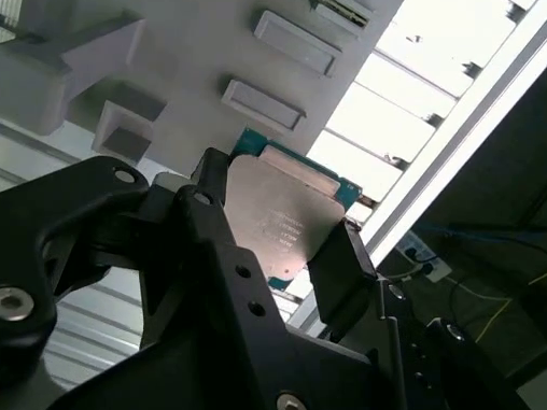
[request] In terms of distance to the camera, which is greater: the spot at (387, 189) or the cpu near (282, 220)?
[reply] The spot at (387, 189).
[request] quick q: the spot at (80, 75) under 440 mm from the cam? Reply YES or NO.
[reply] YES.
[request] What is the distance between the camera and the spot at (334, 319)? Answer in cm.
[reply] 13.0 cm.
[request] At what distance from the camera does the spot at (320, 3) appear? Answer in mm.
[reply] 254 mm.
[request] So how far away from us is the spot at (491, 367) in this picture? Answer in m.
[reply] 0.104 m.
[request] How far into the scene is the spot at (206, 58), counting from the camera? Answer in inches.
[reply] 11.5 in.
